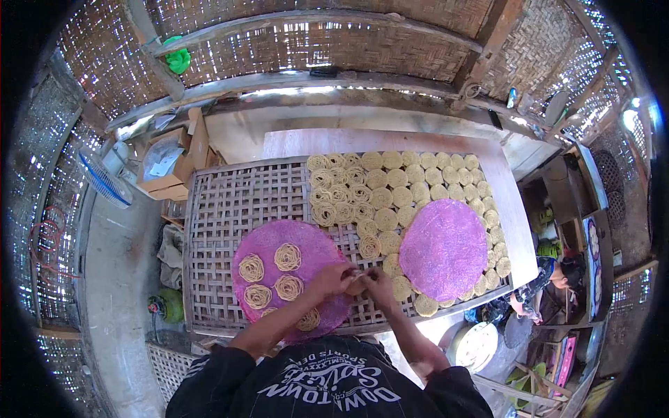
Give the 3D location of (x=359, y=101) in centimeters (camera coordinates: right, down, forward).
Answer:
(10.5, -45.3, 84.6)

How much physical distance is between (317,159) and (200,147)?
51.4 centimetres

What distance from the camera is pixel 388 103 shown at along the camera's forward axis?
2.885 ft

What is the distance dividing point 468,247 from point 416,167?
34.5 centimetres

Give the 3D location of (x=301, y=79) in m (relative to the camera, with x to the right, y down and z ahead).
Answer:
(-0.134, -0.493, 0.721)

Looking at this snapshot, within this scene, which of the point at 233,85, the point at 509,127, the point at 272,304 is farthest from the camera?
the point at 509,127

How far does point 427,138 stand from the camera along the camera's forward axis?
0.847m

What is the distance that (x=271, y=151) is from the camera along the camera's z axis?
770 mm

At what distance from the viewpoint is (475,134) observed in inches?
35.93

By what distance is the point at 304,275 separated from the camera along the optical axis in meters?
0.577

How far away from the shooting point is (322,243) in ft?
2.029

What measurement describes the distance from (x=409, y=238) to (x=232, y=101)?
2.904 feet

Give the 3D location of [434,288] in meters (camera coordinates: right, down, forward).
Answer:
(0.310, 0.259, 0.584)

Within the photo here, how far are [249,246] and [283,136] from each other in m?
0.448

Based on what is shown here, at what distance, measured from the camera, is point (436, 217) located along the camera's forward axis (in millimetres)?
667

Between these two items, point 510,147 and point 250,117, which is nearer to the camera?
point 250,117

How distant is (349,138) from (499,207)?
0.705m

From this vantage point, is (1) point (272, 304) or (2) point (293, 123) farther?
(2) point (293, 123)

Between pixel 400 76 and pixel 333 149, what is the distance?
45.4 centimetres

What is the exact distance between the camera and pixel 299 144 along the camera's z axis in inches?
31.18

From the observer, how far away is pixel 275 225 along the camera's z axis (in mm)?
623

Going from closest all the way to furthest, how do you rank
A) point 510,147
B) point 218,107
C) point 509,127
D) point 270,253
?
point 270,253
point 218,107
point 509,127
point 510,147

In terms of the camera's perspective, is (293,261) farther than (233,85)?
No
